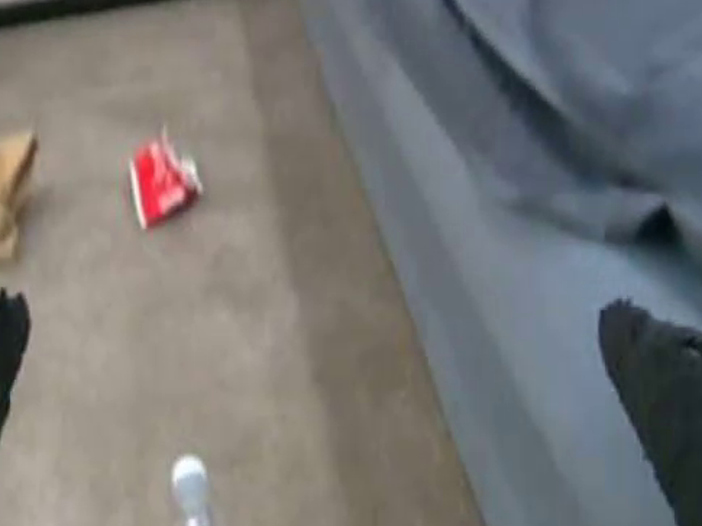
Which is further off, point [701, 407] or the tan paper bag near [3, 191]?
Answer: the tan paper bag near [3, 191]
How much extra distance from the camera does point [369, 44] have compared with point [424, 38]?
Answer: 14.8 cm
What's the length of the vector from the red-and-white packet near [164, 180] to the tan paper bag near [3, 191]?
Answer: 22.9 cm
